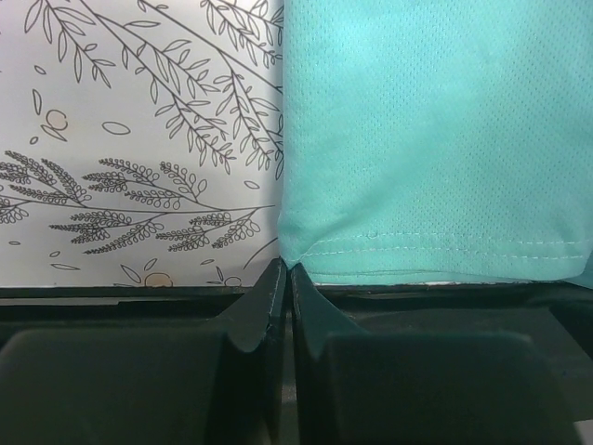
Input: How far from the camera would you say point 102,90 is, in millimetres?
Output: 106 millimetres
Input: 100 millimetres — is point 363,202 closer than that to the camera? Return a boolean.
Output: false
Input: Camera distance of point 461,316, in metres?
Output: 0.190 metres
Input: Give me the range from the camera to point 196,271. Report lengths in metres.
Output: 0.144 metres
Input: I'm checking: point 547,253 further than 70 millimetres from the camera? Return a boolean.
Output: true
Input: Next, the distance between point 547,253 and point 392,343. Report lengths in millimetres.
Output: 166 millimetres
